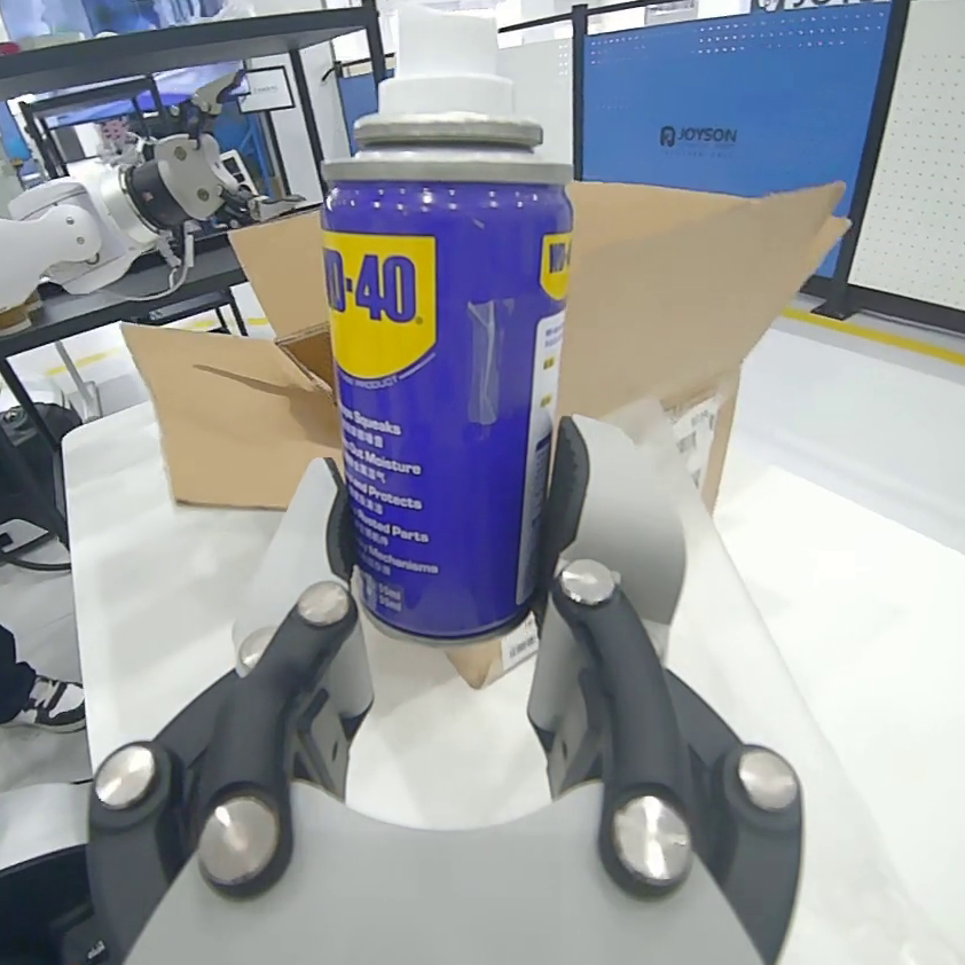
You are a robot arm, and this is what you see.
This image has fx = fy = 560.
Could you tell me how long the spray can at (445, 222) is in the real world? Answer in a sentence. Lengthwise, the spray can at (445, 222) comes in at around 109 mm.
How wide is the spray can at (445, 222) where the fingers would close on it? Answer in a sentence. The spray can at (445, 222) is approximately 39 mm in width.
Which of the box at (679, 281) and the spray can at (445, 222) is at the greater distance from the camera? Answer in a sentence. Of the box at (679, 281) and the spray can at (445, 222), the one farther from the camera is the box.
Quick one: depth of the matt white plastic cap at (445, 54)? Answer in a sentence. From the look of it, the matt white plastic cap at (445, 54) is 84 mm from the camera.
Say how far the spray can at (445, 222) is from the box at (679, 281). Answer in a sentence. A straight line from the spray can at (445, 222) to the box at (679, 281) would be 201 mm long.
